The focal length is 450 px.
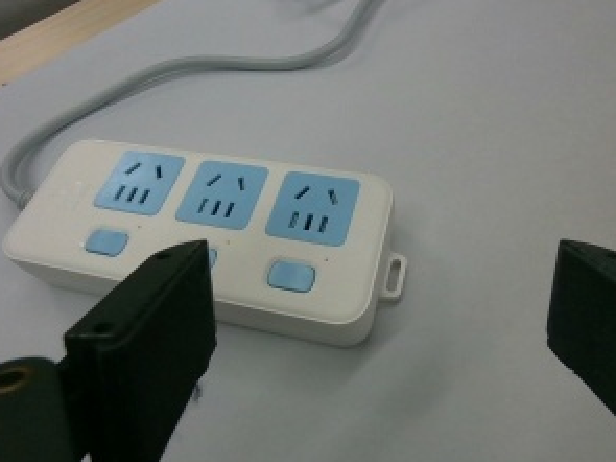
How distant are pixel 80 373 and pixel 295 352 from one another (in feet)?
0.433

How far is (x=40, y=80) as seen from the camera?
323 mm

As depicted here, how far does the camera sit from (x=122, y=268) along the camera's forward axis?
0.193 metres

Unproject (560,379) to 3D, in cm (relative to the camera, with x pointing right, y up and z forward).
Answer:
(10.1, -5.9, 17.2)

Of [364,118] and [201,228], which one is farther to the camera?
[364,118]

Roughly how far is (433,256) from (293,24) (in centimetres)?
20.7

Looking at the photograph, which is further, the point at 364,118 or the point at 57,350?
the point at 364,118

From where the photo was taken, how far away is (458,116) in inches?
9.94

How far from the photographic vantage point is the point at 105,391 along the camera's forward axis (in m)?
0.068

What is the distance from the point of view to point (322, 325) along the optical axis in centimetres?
17.2

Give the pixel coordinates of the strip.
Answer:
(205, 235)

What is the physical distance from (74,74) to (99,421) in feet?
1.023

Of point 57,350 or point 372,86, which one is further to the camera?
point 372,86

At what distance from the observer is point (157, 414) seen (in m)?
0.076

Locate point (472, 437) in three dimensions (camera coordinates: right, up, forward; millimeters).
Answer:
(63, -79, 166)

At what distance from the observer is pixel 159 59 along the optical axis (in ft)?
1.044

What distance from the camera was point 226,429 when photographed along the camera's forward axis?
0.596ft
